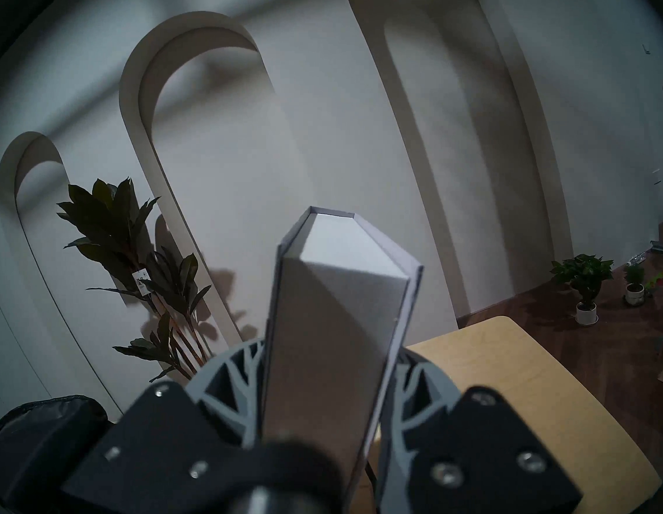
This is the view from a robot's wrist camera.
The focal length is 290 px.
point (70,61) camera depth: 121 centimeters
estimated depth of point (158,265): 141 centimeters
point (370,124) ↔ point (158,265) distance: 129 centimeters
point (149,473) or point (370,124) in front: point (149,473)
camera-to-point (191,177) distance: 157 centimeters
